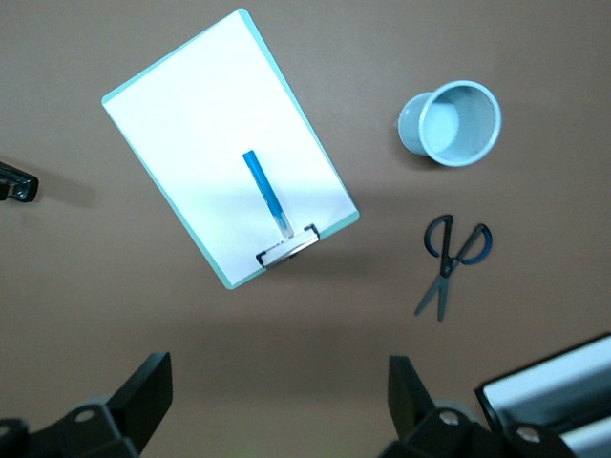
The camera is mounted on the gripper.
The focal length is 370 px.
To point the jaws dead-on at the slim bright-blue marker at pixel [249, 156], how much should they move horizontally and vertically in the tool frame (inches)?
Left 2.5 in and up 4.7 in.
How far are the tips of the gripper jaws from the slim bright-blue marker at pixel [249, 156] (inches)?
14.3 in.
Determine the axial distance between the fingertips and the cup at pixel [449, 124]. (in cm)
34.0 cm.
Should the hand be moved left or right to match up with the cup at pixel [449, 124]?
Right.
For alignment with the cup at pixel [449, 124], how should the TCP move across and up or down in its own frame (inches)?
Right 7.9 in and up 6.4 in.
